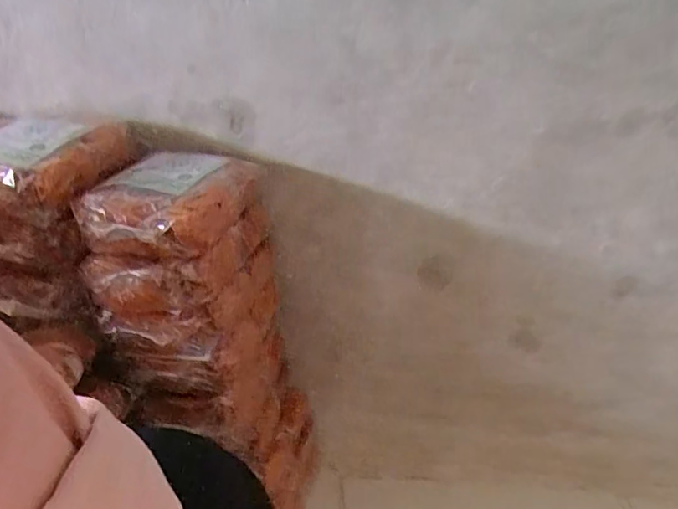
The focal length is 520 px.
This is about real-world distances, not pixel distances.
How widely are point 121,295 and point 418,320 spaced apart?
364mm

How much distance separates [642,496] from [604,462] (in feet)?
0.24

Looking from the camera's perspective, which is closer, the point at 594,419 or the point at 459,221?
the point at 459,221

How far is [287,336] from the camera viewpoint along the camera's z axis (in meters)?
0.72

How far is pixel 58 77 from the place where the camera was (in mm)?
605

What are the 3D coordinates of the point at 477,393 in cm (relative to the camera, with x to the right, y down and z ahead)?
(19.2, 19.2, 72.0)

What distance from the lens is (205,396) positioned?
54.1cm

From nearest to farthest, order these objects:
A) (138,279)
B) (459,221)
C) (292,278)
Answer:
(138,279) < (459,221) < (292,278)

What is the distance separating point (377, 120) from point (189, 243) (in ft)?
0.81

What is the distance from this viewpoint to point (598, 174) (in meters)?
0.56

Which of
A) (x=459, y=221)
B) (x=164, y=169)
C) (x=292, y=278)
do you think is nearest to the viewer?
(x=164, y=169)

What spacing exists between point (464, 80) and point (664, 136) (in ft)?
0.71

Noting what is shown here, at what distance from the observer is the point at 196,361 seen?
1.691ft

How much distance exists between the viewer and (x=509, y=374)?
70.0cm

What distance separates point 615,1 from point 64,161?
59.1 cm

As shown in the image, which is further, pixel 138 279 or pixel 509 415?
pixel 509 415

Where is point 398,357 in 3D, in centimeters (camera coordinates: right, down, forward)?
(8.1, 14.1, 71.5)

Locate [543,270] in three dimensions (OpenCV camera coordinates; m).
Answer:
(0.243, 0.019, 0.615)

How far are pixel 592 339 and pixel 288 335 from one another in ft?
1.30

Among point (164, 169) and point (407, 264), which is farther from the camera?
point (407, 264)

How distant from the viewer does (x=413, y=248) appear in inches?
24.30

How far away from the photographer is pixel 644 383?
26.50 inches

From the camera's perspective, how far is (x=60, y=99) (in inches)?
24.29
